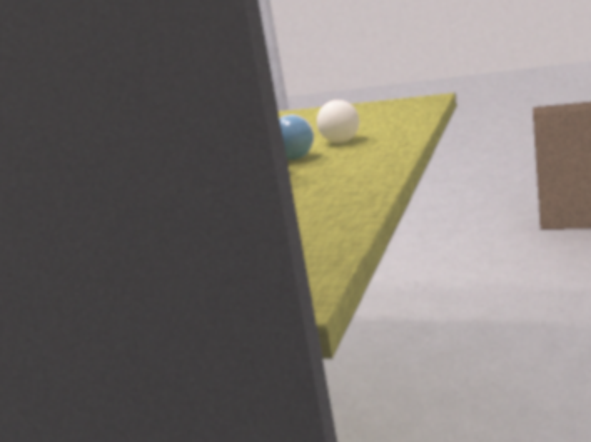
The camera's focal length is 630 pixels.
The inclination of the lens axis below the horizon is 20 degrees.
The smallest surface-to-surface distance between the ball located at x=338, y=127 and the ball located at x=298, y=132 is 27 mm.
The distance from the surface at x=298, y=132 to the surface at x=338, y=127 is 81 mm.
